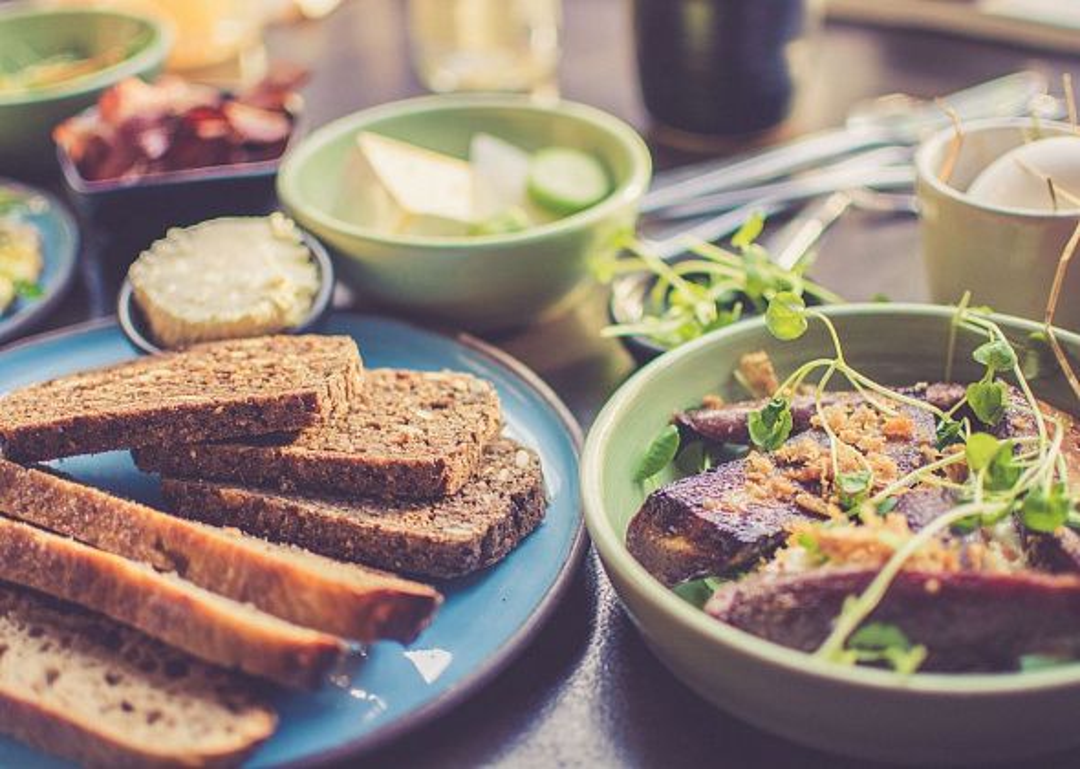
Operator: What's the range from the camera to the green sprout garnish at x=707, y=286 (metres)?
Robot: 0.672
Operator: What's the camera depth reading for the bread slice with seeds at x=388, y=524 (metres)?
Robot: 0.557
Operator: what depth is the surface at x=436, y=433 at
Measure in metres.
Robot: 0.587
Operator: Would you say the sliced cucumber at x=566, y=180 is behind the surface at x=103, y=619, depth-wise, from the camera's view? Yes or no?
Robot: Yes
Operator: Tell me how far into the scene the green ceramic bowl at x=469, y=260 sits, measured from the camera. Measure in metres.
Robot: 0.656
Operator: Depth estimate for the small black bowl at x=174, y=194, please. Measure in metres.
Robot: 0.706
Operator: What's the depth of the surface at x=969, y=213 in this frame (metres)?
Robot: 0.595
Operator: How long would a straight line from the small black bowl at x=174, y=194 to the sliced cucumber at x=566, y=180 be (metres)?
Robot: 0.155
